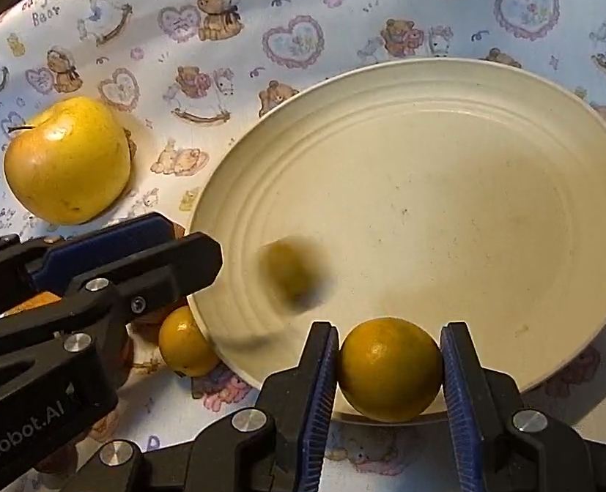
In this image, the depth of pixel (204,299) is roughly 18.0 cm.
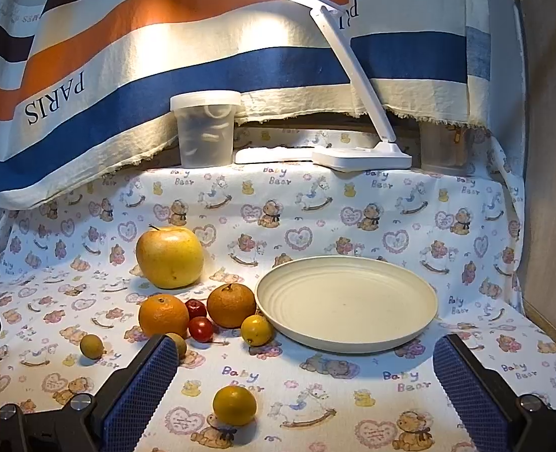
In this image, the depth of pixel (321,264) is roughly 40.4 cm.
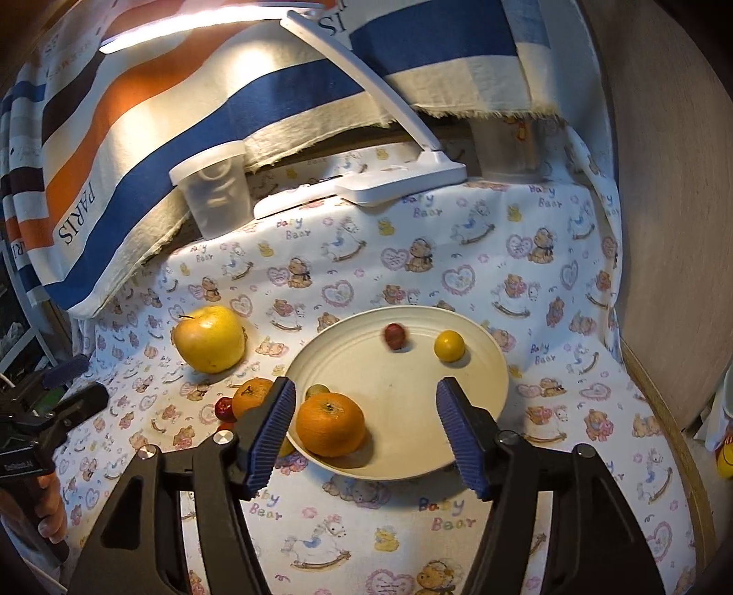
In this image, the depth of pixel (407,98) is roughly 22.0 cm.
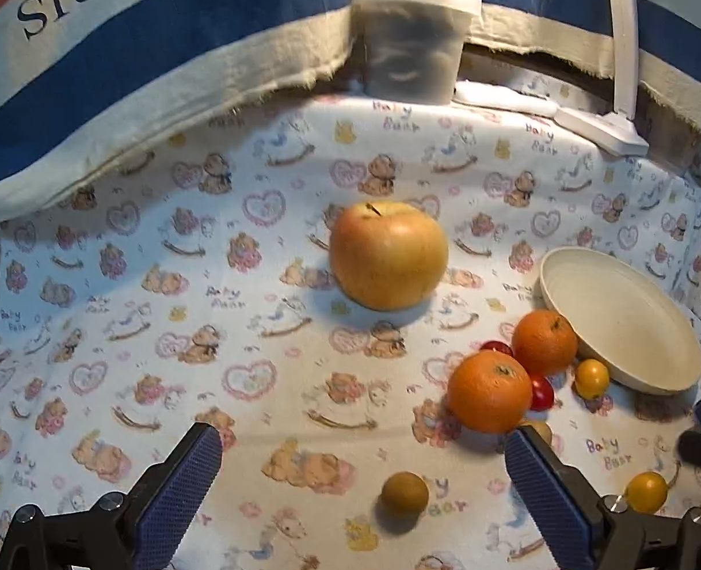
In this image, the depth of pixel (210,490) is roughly 15.3 cm.
